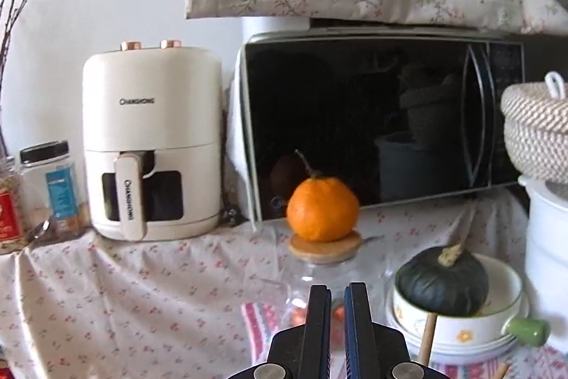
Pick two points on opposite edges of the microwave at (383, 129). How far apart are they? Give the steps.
Real size ~ 26.1 cm
Endpoints: (378, 27), (388, 203)
Size in pixels = sqrt((388 - 378)**2 + (203 - 27)**2) = 176 px
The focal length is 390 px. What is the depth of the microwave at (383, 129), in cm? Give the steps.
Depth = focal length * real size / size in pixels = 390 * 26.1 / 176 = 57.8 cm
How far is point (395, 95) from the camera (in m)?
0.56
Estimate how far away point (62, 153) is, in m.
0.53
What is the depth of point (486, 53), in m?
0.57
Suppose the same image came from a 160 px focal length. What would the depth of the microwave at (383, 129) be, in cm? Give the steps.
Depth = focal length * real size / size in pixels = 160 * 26.1 / 176 = 23.7 cm
